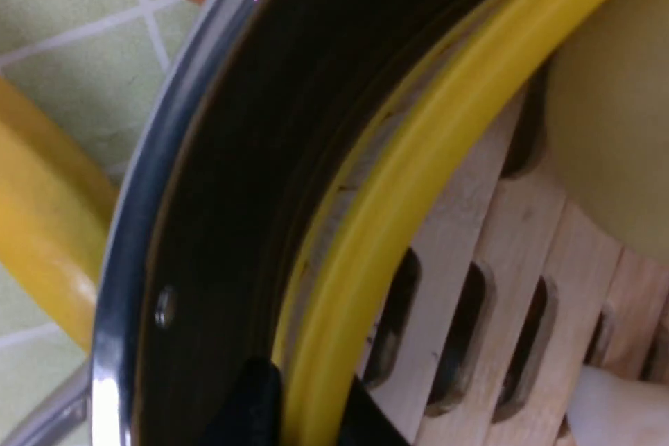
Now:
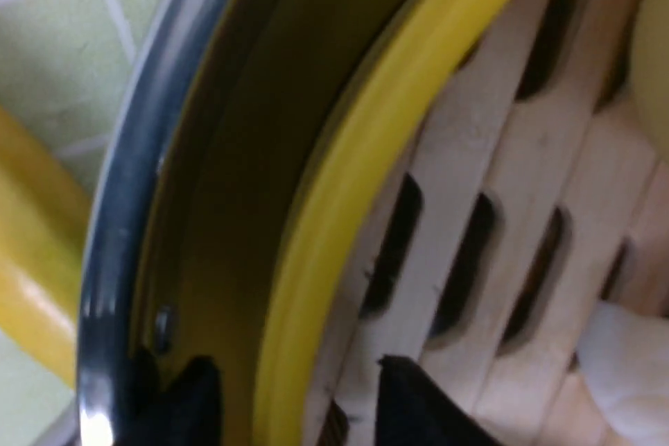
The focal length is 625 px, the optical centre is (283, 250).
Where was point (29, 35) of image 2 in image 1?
[87, 70]
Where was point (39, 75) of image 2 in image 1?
[94, 104]
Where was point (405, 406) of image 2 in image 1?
on the gripper
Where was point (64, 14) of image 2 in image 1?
[117, 53]
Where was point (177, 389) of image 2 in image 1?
on the gripper
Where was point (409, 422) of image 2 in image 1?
on the gripper
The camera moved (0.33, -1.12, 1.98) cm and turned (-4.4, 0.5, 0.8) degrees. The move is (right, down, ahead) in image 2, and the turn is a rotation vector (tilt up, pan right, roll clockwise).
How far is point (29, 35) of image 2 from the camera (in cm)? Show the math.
In image 1: (87, 70)
Lens distortion: small
With the camera's turn undone = (87, 70) rotated by (4.4, -0.5, -0.8) degrees = (73, 19)
Parallax in x = 73 − 29 = 44 px
Pixels from centre = 73 − 283 = -210 px
Depth = (focal length × move right − pixels from centre × move ahead) ÷ parallax = (625 × 0.33 − (-210) × 1.98) ÷ 44 = (206.25 − (-415.8)) ÷ 44 = 622.05 ÷ 44 = 14.1 cm
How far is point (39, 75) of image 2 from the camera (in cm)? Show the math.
In image 1: (94, 104)
Lens distortion: small
With the camera's turn undone = (94, 104) rotated by (4.4, -0.5, -0.8) degrees = (82, 55)
Parallax in x = 82 − 39 = 43 px
Pixels from centre = 82 − 283 = -201 px
Depth = (focal length × move right − pixels from centre × move ahead) ÷ parallax = (625 × 0.33 − (-201) × 1.98) ÷ 43 = (206.25 − (-397.98)) ÷ 43 = 604.23 ÷ 43 = 14.1 cm
